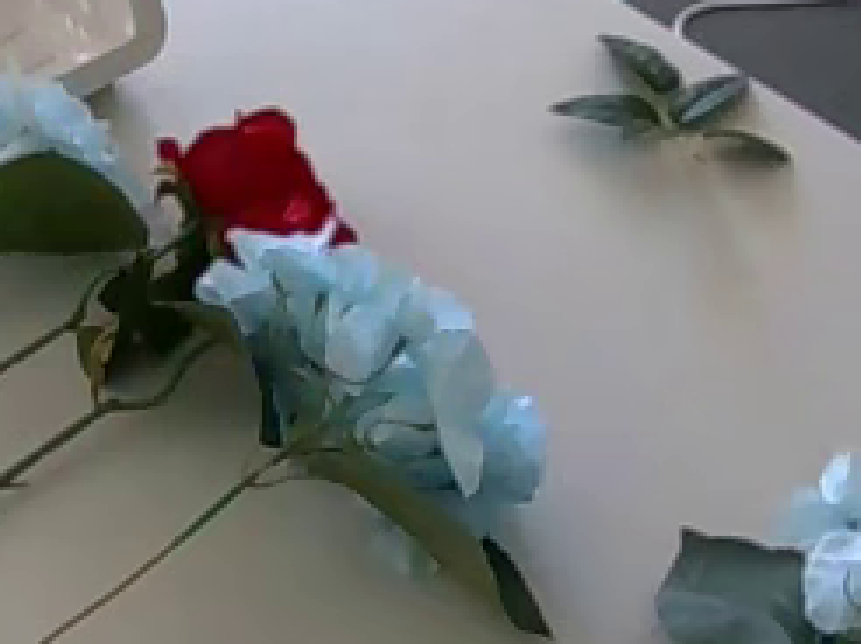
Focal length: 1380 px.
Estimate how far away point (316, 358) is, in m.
0.560
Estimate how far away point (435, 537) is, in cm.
54.6
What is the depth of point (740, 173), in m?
0.702
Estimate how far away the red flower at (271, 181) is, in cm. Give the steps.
Physical size ≈ 6.1 cm
Opposite edges: (203, 219), (311, 161)
Size in the image = √((311 − 203)² + (219 − 161)²) = 123 px
Depth = focal length × physical size / size in the image = 1380 × 6.1 / 123 = 68.4 cm
